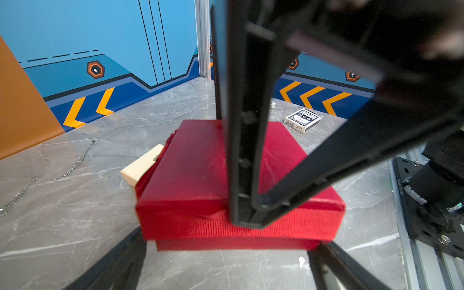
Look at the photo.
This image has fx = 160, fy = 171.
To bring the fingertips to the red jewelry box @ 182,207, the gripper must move 1.7 cm left, 3.8 cm up and 1.6 cm back.
